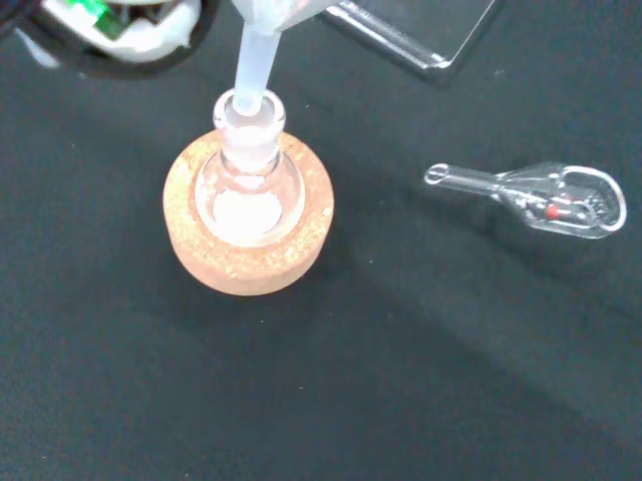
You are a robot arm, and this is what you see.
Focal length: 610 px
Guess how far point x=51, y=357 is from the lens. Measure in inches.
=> 10.9
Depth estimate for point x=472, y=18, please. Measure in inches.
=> 15.1
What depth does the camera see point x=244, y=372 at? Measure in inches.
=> 11.3
